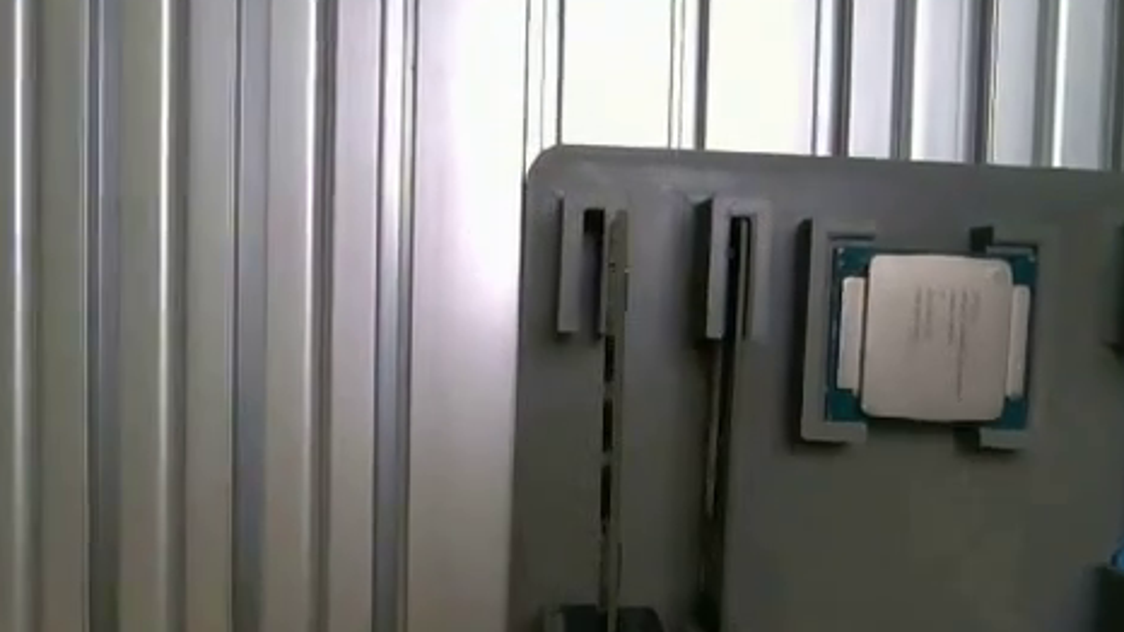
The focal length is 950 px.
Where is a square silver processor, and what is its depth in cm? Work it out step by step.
Location: (939, 363)
Opposite edges: (938, 256), (938, 420)
Span in the image = 420 - 256 = 164 px
Real span ~ 4.2 cm
Depth = focal length * real span / span in the image = 950 * 4.2 / 164 = 24.3 cm
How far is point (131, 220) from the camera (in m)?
0.259
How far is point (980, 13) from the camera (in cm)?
26.4
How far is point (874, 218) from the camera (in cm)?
25.4
